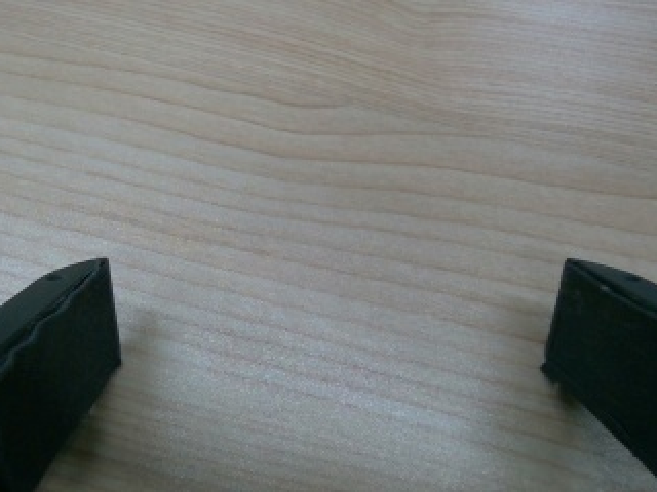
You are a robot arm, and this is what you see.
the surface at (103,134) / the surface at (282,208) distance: 0.055m.
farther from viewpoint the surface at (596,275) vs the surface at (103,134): The surface at (103,134).
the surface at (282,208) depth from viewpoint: 0.111m.
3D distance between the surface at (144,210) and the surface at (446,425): 0.084m.
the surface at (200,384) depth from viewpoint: 0.090m.
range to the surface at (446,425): 0.091m.
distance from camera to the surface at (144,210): 0.108m.
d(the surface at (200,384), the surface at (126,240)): 0.040m.
